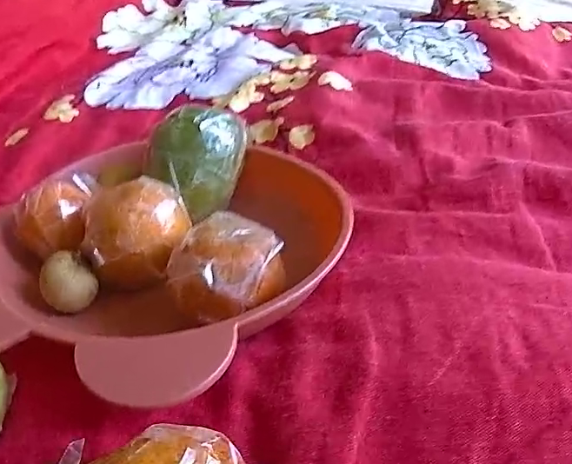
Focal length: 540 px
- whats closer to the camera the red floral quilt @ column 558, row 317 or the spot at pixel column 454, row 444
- The spot at pixel column 454, row 444 is nearer.
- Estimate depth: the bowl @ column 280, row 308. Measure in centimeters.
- It's about 15.3 centimeters away.
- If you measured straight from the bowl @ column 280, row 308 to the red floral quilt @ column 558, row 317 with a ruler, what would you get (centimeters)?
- Roughly 9.0 centimeters.
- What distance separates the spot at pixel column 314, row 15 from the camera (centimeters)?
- Roughly 50.0 centimeters.
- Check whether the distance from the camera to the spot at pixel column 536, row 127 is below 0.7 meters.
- Yes
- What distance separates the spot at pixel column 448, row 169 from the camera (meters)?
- Somewhere near 0.234 meters.
